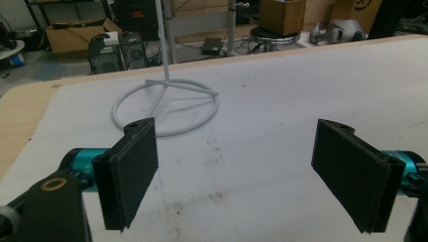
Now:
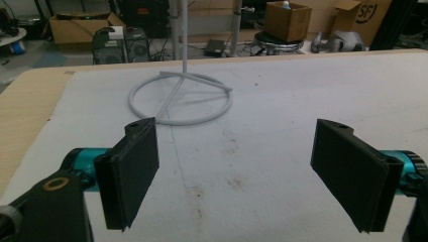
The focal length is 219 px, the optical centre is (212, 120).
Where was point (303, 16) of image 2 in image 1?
[298, 8]
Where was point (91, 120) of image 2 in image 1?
[72, 137]
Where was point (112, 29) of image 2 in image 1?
[107, 35]
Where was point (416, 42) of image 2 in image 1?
[418, 25]
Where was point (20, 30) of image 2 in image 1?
[18, 43]
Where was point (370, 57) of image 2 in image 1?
[365, 48]
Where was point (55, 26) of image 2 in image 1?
[51, 36]
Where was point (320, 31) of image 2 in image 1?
[318, 21]
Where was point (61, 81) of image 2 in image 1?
[47, 96]
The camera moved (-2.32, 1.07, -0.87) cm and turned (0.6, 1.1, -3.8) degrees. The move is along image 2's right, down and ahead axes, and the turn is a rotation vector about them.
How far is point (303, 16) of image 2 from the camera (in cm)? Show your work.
Same point in image 1: (298, 8)
Lens distortion: small
With the camera's turn undone = (298, 8) rotated by (-0.6, -1.1, 3.8) degrees = (300, 17)
Parallax in x = 300 - 303 = -3 px, too small to triangulate
Depth by eye ≈ 122.1 cm
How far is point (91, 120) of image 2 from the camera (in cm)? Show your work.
Same point in image 1: (72, 137)
Lens distortion: small
With the camera's turn undone = (72, 137) rotated by (-0.6, -1.1, 3.8) degrees = (65, 130)
Parallax in x = 65 - 91 = -26 px
Pixels from centre = 65 - 212 = -147 px
Depth = (focal length * move right - pixels from centre * move ahead) / parallax = (219 * (-2.32) - (-147) * (-0.87)) / (-26) = (-508.08 - 127.89) / (-26) = -635.97 / (-26) = 24.5 cm
